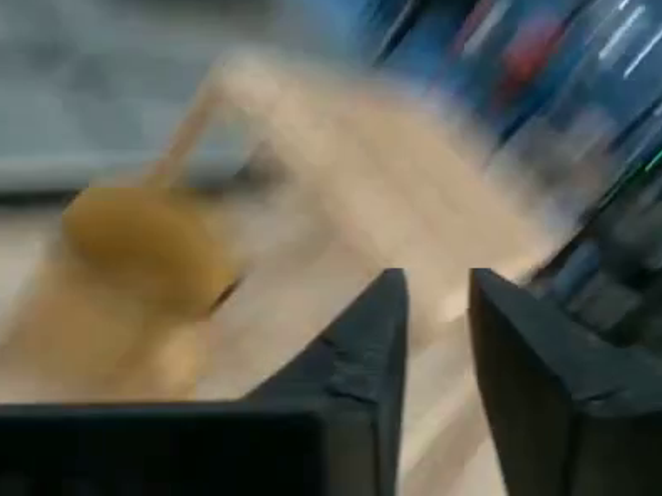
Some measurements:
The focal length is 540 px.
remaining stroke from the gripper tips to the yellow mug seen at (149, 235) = 20 centimeters
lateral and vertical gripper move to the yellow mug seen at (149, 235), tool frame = 15 centimeters to the left; 7 centimeters down
